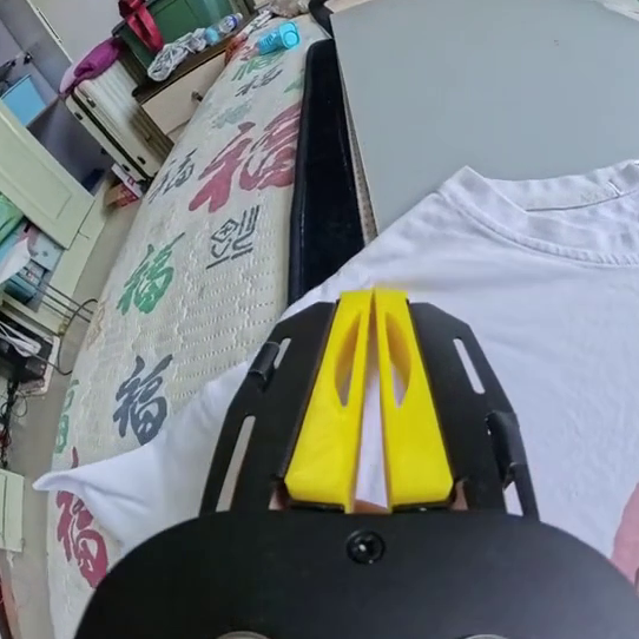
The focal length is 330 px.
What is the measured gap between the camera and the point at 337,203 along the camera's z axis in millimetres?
358

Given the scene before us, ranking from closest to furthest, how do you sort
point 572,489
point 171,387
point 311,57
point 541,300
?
point 572,489, point 541,300, point 171,387, point 311,57

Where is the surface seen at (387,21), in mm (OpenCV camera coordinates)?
(155, -822, 668)

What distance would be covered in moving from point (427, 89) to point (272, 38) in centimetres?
96.6

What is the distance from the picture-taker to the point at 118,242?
7.785 feet

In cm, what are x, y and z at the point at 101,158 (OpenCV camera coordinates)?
(-227.5, -152.4, 274.1)

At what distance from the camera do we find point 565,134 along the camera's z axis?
249 millimetres

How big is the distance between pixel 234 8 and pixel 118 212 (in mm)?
1986

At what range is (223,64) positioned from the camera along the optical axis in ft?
4.79

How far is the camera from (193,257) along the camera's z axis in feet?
1.54

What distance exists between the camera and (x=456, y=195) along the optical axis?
27.1 centimetres

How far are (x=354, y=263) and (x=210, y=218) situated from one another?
0.32 meters

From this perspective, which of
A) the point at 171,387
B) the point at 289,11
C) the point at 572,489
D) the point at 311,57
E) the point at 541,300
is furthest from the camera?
the point at 289,11

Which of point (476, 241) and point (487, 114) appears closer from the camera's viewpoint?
point (476, 241)

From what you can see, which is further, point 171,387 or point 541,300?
point 171,387

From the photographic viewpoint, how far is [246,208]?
46.5 cm

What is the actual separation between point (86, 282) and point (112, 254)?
0.37 meters

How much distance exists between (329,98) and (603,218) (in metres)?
0.50

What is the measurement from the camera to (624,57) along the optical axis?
0.25 meters

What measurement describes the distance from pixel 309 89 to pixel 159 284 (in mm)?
486

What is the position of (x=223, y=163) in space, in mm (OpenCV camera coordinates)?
(-201, -304, 605)

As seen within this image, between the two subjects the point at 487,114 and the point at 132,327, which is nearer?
the point at 487,114

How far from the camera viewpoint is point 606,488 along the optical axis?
13.6cm
